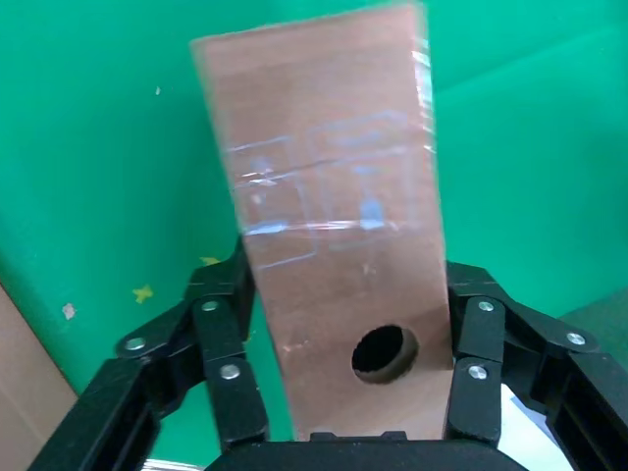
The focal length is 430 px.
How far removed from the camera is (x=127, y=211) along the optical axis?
33.2cm

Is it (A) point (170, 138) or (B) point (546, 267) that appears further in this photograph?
(B) point (546, 267)

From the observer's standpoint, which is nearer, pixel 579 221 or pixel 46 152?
pixel 46 152

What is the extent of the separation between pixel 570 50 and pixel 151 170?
1.204 feet

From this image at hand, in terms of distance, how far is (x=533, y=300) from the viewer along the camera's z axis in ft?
1.490

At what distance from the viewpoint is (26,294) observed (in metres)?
0.332

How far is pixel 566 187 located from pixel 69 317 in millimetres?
467

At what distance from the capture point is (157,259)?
34.9 centimetres

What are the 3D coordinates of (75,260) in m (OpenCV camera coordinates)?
(-0.190, 0.020, 0.334)

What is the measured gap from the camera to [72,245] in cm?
33.0

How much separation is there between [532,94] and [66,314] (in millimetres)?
440

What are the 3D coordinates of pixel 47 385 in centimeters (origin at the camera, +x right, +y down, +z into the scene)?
(-21.4, 12.0, 33.5)

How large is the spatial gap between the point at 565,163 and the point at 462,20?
171 millimetres

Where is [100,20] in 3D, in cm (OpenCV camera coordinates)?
(-14.6, -14.8, 28.9)

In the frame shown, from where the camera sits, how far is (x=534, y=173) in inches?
15.91

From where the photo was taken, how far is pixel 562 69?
377 millimetres

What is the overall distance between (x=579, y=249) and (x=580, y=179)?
7.7cm

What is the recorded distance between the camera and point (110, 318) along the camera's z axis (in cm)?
35.5

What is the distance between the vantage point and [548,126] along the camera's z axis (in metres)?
0.391

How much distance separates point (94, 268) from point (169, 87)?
0.509 feet
